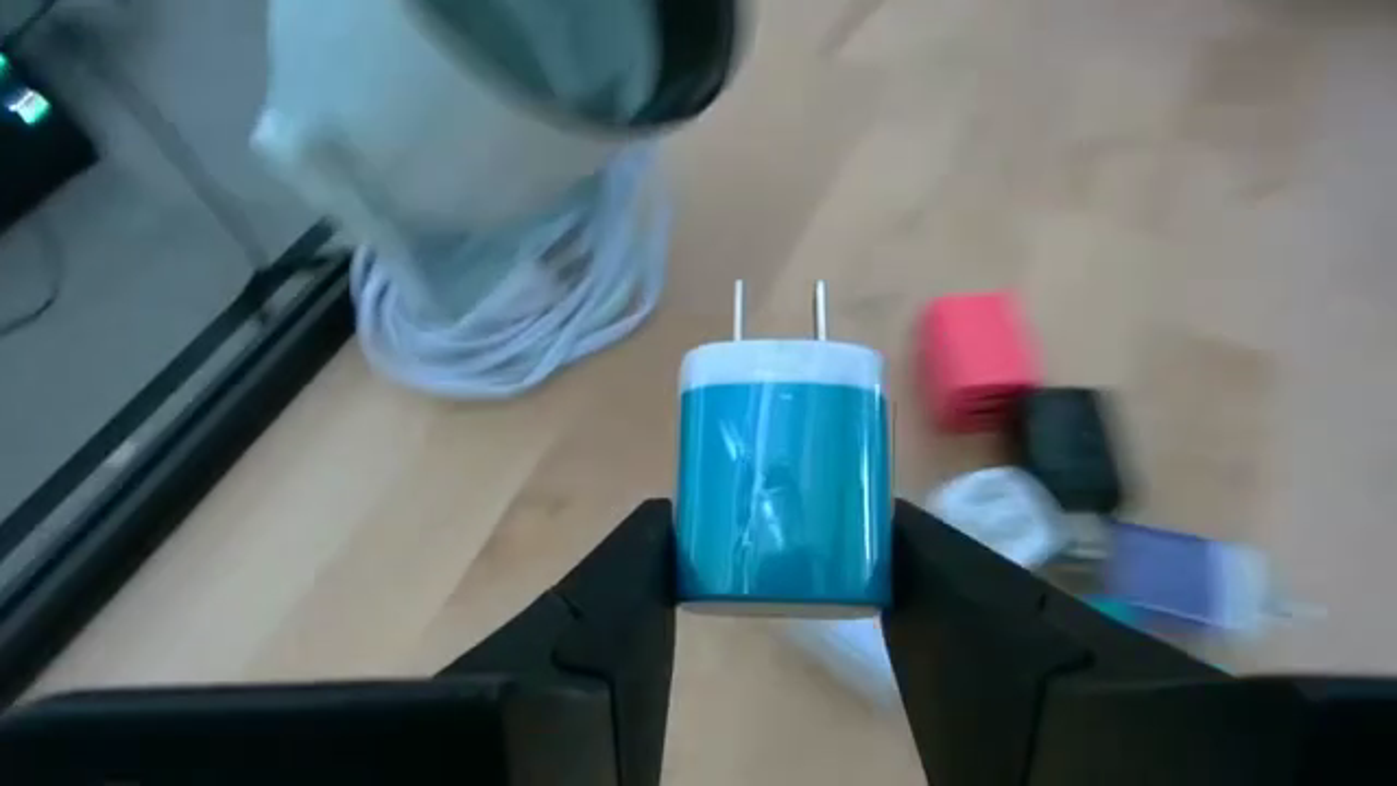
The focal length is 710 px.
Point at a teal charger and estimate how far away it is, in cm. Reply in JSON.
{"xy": [784, 468], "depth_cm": 9.0}
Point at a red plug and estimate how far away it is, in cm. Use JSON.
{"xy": [972, 361], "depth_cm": 23.7}
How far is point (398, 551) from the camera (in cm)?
25.3
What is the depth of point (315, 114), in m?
0.20
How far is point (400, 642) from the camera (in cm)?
23.5
